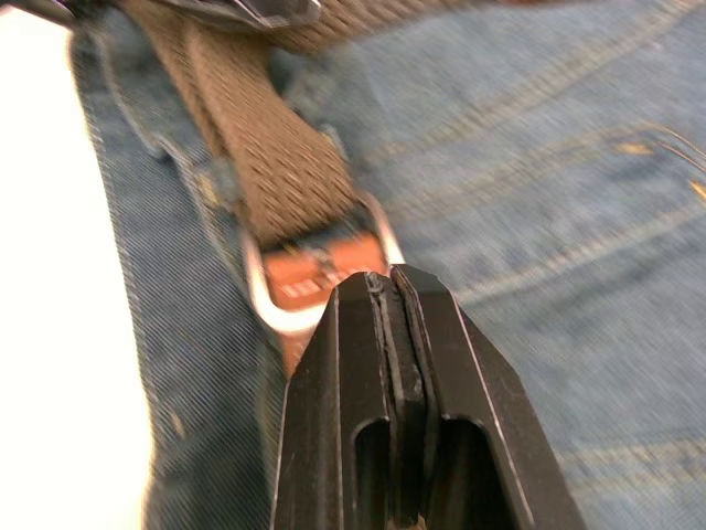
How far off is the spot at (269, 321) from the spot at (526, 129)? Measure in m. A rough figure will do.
Approx. 0.13 metres
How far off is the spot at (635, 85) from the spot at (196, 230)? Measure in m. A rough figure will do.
Approx. 0.19 metres
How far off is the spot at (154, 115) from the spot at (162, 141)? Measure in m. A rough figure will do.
Approx. 0.02 metres
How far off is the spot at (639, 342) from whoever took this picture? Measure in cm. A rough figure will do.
Approx. 13 centimetres
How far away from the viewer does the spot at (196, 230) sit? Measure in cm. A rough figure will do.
Approx. 16 centimetres
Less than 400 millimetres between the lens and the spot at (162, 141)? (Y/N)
Y
